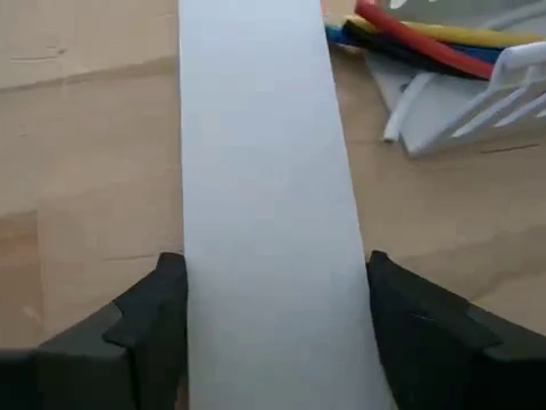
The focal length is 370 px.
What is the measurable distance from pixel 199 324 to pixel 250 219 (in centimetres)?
3.0

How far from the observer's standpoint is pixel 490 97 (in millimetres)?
90

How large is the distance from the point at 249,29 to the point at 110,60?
4.6cm

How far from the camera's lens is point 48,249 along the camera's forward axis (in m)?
0.098

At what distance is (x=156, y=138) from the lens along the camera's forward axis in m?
0.107

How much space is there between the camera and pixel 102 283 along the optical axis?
95 millimetres

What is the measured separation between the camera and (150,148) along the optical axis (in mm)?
106

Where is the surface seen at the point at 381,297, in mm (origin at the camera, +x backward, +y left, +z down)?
(-90, -26, 22)

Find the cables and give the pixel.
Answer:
(420, 40)

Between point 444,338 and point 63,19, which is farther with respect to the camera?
point 63,19

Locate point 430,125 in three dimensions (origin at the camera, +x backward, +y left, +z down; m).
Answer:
(-0.110, -0.045, -0.023)

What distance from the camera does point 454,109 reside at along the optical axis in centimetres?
11.3

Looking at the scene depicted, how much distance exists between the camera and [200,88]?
111 millimetres

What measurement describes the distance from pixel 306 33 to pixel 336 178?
50mm

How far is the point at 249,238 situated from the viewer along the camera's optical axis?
9.7 centimetres

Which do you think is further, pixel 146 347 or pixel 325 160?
pixel 325 160

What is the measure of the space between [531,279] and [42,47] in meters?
0.163

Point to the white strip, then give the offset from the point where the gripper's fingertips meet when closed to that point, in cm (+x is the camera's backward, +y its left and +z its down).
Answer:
(267, 205), offset (0.9, 0.2, -2.0)

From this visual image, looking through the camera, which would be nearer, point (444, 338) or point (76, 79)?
point (444, 338)
